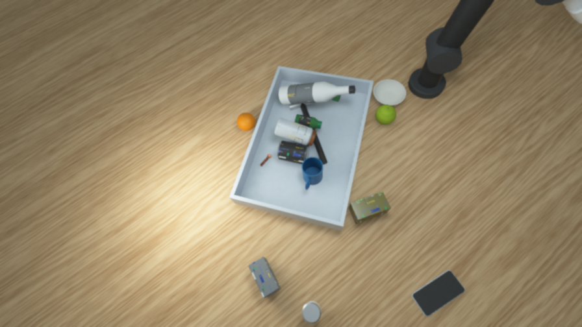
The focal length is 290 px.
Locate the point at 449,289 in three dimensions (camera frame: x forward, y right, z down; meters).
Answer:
(0.900, 0.489, 0.388)

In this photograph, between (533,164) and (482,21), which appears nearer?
(533,164)

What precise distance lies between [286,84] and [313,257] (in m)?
0.740

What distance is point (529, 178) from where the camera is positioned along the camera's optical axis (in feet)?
3.363

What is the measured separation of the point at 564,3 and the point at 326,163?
849 millimetres

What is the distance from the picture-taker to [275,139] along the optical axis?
1.176 metres

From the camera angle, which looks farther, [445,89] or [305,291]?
[445,89]

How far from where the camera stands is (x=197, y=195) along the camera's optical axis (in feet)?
3.642

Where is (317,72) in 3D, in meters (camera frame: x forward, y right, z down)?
(1.204, 0.111, -0.374)

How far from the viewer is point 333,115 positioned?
3.932 feet

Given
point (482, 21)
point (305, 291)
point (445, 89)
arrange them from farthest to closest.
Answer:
point (482, 21) > point (445, 89) > point (305, 291)

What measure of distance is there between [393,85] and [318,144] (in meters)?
0.417

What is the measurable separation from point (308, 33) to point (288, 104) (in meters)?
0.435

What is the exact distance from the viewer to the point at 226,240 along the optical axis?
40.58 inches

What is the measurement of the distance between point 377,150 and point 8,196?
1.494 m

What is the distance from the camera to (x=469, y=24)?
0.894 m

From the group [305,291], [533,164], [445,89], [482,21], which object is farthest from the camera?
[482,21]

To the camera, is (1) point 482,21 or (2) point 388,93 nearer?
(2) point 388,93

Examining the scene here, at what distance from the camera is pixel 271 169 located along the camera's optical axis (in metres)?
1.125

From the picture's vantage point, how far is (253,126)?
1183 mm

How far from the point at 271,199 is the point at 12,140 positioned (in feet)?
3.978

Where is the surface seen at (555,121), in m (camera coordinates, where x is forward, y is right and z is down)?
(1.104, 1.003, -0.161)

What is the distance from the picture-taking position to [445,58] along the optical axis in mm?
1003
